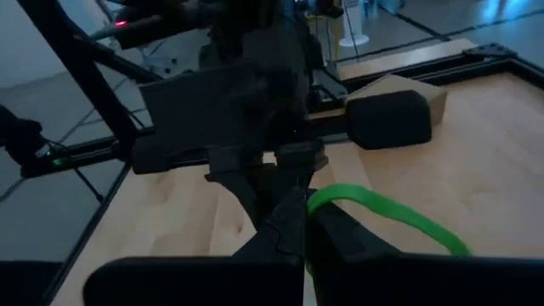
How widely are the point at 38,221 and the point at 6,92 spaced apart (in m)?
3.96

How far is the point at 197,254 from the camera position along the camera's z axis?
0.34 meters

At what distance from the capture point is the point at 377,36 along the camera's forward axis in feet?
9.12

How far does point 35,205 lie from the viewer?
1.89 m

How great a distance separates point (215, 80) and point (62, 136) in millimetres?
3216

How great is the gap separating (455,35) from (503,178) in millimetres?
2680

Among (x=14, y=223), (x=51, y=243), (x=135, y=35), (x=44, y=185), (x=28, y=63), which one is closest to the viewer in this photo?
(x=135, y=35)

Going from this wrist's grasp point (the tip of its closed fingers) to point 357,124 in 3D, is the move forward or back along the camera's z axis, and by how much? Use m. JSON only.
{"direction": "forward", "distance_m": 0.027}

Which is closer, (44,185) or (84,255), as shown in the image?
(84,255)

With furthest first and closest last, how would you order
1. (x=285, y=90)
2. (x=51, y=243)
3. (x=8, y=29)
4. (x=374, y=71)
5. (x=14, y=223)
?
(x=8, y=29) > (x=14, y=223) > (x=51, y=243) > (x=374, y=71) > (x=285, y=90)

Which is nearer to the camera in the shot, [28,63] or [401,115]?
[401,115]

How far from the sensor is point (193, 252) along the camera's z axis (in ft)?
1.14

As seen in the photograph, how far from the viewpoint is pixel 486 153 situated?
0.35 metres

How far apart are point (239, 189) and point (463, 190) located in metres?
0.28

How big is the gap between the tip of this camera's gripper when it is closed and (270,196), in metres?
0.07

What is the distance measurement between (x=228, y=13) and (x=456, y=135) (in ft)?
1.23

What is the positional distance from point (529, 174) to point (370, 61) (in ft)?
1.30

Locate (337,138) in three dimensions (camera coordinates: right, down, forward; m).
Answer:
(0.037, -0.009, 0.164)

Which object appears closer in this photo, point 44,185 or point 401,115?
point 401,115

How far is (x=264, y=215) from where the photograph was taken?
0.18 metres

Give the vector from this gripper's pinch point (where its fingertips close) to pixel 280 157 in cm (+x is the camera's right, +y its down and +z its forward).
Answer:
(-0.8, -1.6, 5.6)

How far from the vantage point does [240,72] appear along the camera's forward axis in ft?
0.34

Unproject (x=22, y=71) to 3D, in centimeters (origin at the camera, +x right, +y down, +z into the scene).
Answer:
(-357.2, -116.5, 385.1)

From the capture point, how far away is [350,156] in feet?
1.35

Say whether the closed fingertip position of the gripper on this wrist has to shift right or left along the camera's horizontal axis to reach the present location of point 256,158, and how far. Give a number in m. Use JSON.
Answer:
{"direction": "left", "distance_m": 0.023}

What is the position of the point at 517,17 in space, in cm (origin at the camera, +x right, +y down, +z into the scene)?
(208.0, -117.8, 235.0)

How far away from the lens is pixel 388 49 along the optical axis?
2497 mm
